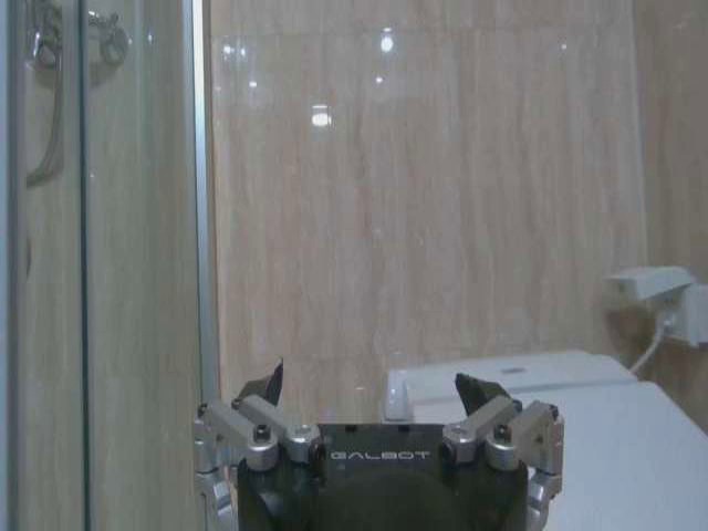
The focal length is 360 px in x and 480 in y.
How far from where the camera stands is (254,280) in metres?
0.764

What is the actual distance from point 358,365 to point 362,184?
290mm

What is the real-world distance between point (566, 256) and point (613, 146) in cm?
22.2

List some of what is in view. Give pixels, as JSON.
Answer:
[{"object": "lid", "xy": [652, 454]}]

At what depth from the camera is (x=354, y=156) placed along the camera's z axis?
78.7 centimetres

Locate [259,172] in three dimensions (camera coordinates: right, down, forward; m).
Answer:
(-0.208, -0.158, 0.786)

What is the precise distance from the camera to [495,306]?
0.753m

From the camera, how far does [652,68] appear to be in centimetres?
82.8

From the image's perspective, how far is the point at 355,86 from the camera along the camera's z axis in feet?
2.636

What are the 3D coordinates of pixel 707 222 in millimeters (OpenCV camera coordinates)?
(747, -72, 751)

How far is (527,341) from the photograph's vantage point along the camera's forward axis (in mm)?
757

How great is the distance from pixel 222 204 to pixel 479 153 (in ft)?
1.860

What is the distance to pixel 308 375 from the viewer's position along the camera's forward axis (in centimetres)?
74.0

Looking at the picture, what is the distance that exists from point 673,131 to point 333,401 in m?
0.876

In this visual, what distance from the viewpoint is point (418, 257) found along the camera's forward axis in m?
0.763
